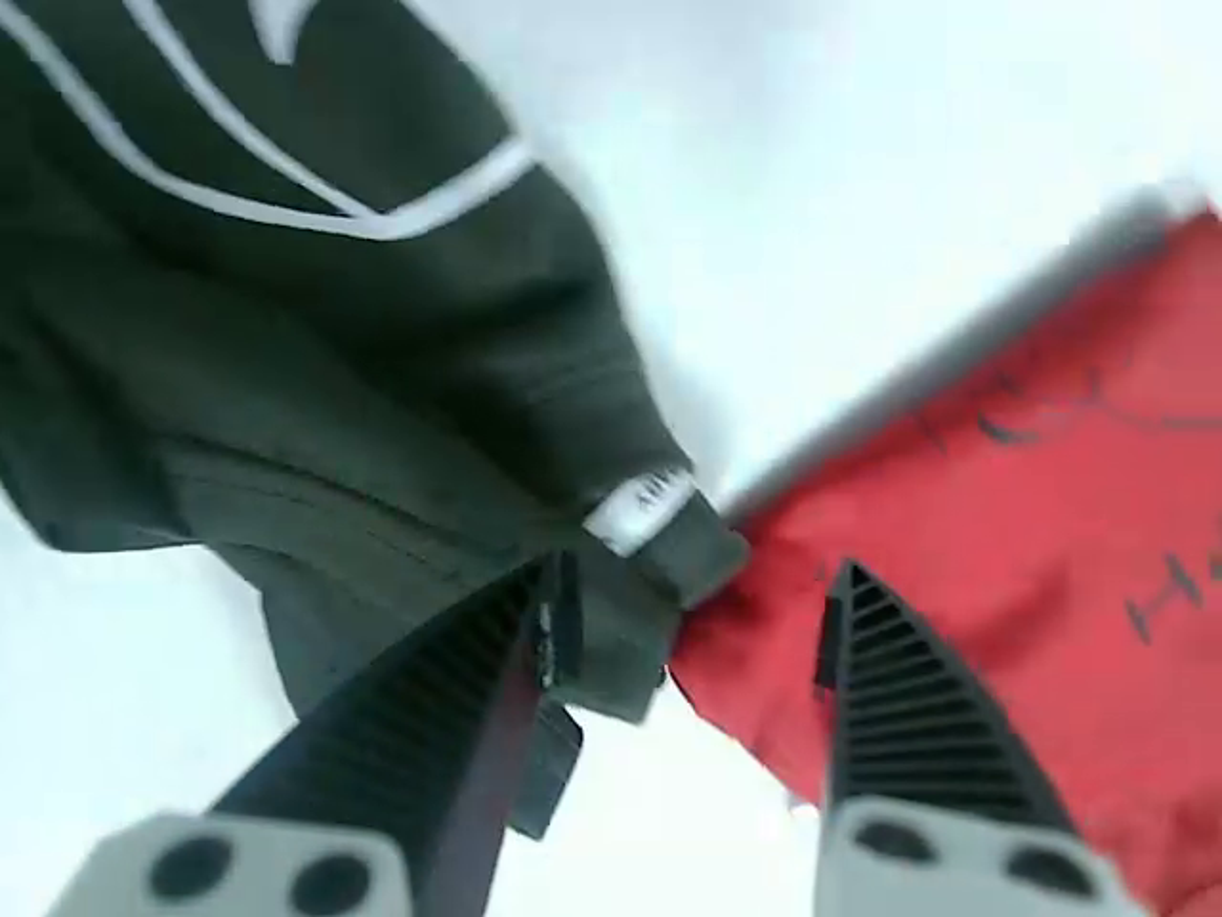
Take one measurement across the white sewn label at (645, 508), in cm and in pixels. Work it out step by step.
Real span ≈ 1.2 cm
Edges: (620, 483), (663, 526)
Span in the image = √((663 − 620)² + (526 − 483)²) = 61 px
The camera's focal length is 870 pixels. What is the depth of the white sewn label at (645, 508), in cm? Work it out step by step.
Depth = focal length × real span ÷ span in the image = 870 × 1.2 ÷ 61 = 17.1 cm
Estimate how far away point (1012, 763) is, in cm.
8.7
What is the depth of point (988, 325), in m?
0.183
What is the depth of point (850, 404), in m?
0.187
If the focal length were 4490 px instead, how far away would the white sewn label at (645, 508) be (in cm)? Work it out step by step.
Depth = focal length × real span ÷ span in the image = 4490 × 1.2 ÷ 61 = 88.3 cm
